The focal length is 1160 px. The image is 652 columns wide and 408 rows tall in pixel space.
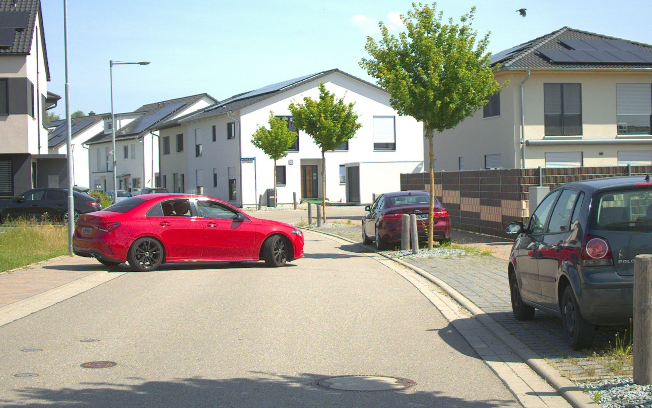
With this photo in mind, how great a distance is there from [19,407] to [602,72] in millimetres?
41506

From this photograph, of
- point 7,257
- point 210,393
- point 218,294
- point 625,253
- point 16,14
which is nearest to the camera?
point 210,393

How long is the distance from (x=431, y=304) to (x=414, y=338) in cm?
350

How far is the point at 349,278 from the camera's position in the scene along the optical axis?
19.4 metres

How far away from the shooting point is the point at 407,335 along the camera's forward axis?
463 inches

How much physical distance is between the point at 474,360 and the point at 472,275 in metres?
9.39

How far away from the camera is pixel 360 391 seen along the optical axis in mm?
8536

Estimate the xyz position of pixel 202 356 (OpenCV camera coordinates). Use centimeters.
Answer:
(-106, 136, 1017)

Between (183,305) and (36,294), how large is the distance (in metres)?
2.38

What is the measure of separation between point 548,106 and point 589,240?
37173mm

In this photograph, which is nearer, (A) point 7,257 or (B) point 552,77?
(A) point 7,257

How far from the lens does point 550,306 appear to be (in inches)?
439

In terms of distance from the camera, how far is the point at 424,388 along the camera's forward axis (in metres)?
8.67

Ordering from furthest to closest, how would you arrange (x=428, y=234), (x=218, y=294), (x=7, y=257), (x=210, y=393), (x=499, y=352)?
(x=428, y=234) > (x=7, y=257) > (x=218, y=294) > (x=499, y=352) > (x=210, y=393)

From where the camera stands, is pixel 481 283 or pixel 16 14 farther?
pixel 16 14

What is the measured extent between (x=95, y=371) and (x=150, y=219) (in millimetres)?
11776

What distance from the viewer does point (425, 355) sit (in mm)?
10293

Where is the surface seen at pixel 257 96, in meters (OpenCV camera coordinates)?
(-4.53, -7.01, 79.52)

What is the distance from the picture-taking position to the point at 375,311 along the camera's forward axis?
46.6 feet

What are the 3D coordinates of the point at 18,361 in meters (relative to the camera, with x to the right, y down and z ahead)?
(-2.58, 1.36, 9.83)

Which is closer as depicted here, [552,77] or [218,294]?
[218,294]

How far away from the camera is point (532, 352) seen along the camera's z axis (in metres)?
10.3

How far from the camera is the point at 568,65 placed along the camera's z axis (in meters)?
45.8
